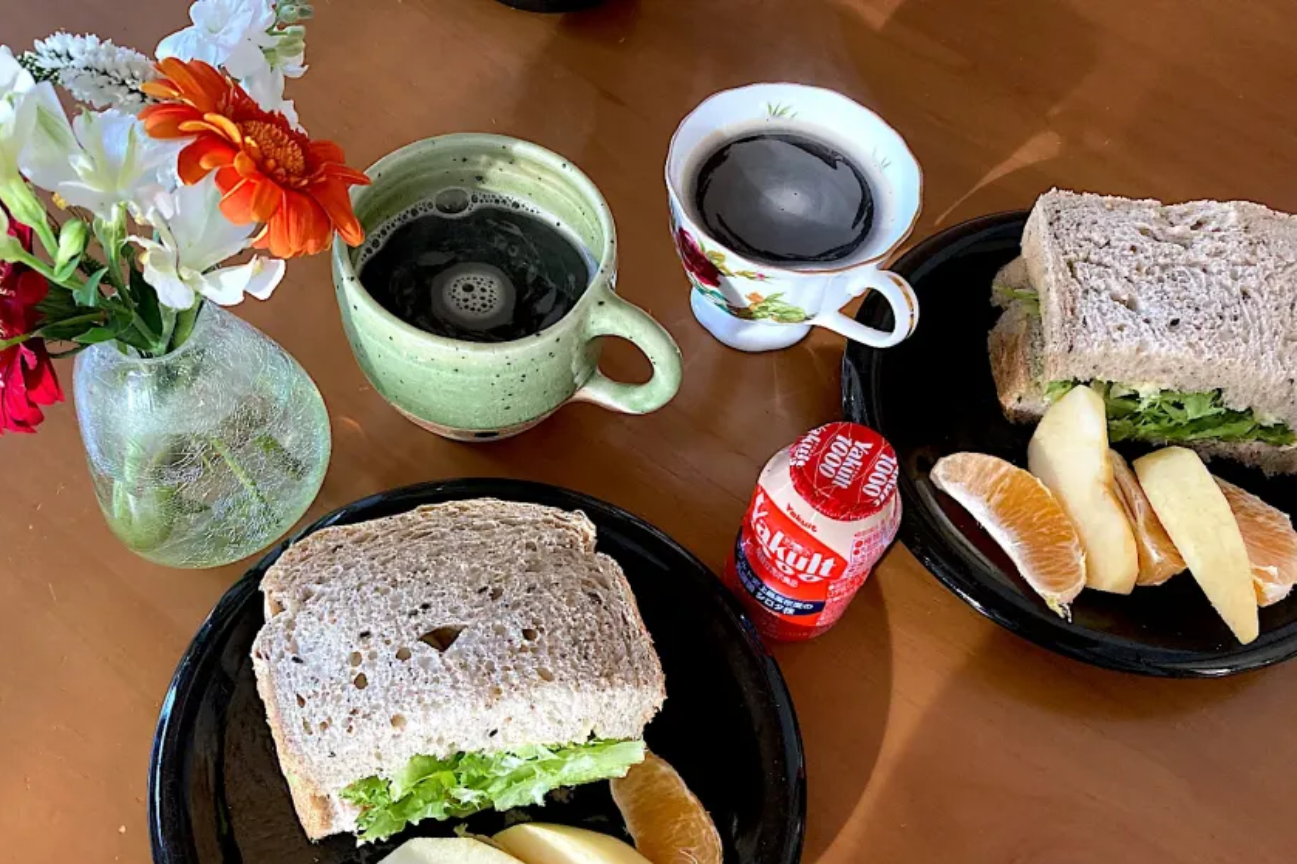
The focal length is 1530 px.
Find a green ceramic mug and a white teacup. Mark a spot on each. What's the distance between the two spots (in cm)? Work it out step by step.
Green ceramic mug: at (507, 363), depth ≈ 47.5 cm
White teacup: at (795, 286), depth ≈ 51.3 cm
Difference across the image ≈ 10.0 cm
Depth difference = 51.3 − 47.5 = 3.8 cm
Distance = √(difference across the image² + depth difference²) = √(10.0² + 3.8²) = 10.7 cm
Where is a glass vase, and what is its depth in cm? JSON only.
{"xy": [203, 441], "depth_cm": 48.2}
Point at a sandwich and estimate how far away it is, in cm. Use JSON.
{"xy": [450, 666], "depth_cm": 46.7}
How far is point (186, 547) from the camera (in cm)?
51.3
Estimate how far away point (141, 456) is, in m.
0.478
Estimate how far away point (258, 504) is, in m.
0.511
